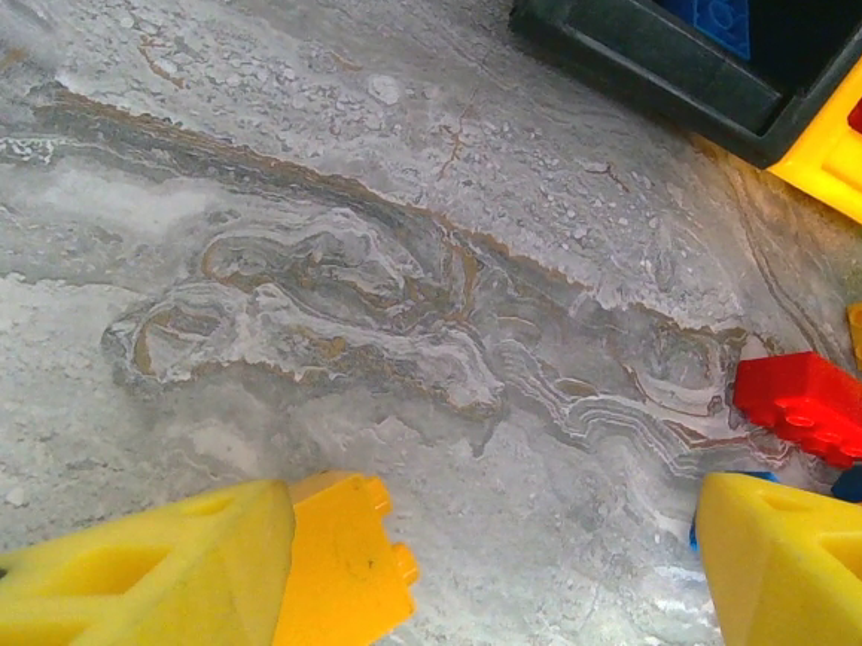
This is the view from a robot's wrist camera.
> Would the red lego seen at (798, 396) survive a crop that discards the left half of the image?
yes
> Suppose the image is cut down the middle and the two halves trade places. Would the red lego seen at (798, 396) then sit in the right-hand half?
no
